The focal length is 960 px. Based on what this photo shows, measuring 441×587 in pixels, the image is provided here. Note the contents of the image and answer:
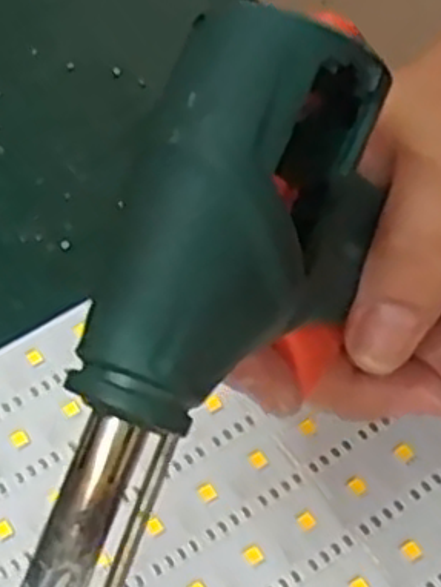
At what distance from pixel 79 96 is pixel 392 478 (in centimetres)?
19.9

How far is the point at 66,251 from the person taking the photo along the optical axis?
346 millimetres

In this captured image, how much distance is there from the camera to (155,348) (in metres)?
0.183

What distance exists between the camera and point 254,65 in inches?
7.48

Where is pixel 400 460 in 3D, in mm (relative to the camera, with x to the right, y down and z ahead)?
(54, 51, 302)

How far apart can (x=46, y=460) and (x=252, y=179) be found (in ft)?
0.479

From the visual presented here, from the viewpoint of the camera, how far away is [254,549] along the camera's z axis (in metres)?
0.284

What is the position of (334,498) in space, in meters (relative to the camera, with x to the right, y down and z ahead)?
(0.034, 0.062, 0.295)

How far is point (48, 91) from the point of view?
393 millimetres

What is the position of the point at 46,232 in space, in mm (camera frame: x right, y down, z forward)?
(-64, -22, 349)

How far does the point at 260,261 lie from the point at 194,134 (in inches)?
1.10

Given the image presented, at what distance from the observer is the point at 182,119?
0.190 meters

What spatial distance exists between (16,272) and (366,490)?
0.142 m

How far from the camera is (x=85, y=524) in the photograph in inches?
7.25

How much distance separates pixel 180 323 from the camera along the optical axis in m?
0.184

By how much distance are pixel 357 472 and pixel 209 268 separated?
0.441 feet

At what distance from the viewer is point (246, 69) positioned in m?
0.190
